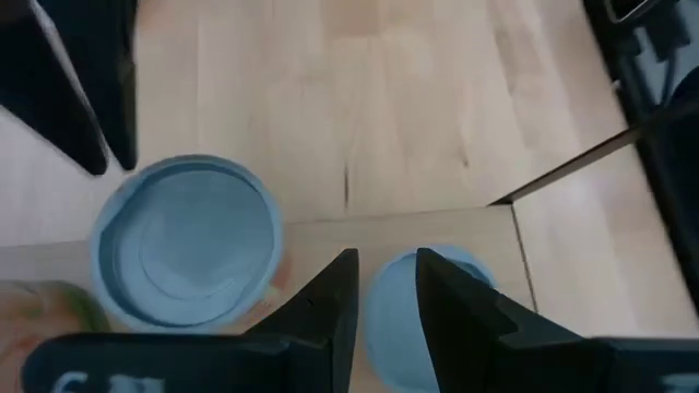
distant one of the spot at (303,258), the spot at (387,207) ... the spot at (387,207)
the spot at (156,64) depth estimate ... 25.3 cm
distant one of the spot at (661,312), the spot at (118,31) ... the spot at (661,312)
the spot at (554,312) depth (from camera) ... 23.0 cm
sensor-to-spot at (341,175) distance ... 24.3 cm
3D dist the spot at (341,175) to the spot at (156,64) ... 15.6 cm
